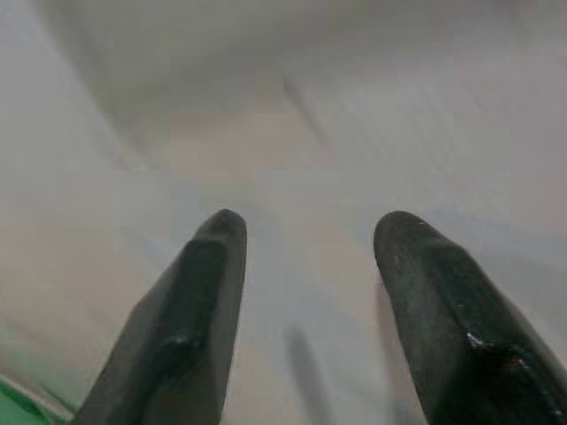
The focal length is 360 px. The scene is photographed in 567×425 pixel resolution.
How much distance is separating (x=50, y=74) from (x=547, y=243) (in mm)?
159

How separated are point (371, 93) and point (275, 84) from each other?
26 millimetres

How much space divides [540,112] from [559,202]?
21mm

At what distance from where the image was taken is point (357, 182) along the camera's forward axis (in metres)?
0.102

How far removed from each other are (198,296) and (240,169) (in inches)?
2.58

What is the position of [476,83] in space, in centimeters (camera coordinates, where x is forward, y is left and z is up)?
(7.8, -4.2, 2.7)

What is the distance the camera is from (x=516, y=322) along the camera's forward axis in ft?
0.198

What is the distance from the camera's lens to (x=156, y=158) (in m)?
0.133

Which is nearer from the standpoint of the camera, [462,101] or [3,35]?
[462,101]

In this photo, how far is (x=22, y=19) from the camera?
0.114m

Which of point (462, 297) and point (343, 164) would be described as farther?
point (343, 164)

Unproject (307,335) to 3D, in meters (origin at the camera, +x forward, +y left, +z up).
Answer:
(0.148, -0.010, -0.053)

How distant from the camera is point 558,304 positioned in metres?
0.089

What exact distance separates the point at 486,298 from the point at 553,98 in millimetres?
44

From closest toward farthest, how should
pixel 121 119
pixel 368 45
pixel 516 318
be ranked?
1. pixel 516 318
2. pixel 368 45
3. pixel 121 119

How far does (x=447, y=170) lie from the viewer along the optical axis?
0.088m

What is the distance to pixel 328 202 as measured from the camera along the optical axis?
0.110 metres

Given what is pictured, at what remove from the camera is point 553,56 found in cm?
6.9

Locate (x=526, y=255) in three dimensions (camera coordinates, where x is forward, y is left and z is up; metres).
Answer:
(0.086, -0.059, -0.012)

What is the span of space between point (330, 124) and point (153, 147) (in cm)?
6.9

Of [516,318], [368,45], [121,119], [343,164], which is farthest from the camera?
[121,119]

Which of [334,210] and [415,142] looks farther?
[334,210]

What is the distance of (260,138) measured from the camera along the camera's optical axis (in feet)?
0.365
